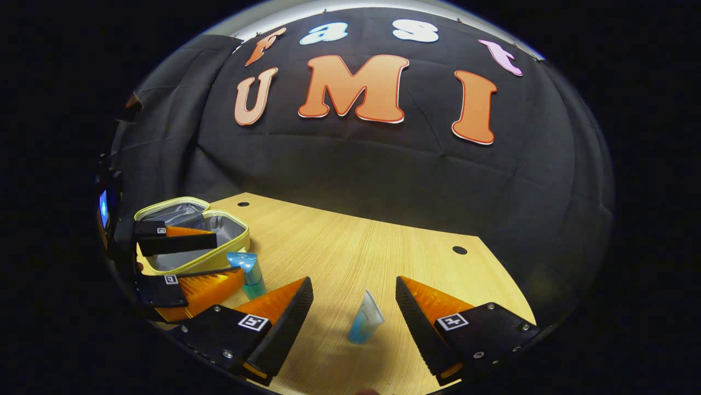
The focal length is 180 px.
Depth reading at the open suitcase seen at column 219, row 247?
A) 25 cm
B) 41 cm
A

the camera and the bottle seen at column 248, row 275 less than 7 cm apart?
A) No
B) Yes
A

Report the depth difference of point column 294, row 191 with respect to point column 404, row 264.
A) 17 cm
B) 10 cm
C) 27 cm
C

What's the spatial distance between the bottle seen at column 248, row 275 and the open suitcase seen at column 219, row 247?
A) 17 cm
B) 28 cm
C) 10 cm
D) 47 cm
A

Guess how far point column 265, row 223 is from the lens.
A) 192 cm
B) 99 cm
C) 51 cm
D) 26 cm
C

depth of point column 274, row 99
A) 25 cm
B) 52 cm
B

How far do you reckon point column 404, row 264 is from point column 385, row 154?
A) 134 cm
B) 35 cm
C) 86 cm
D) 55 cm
B

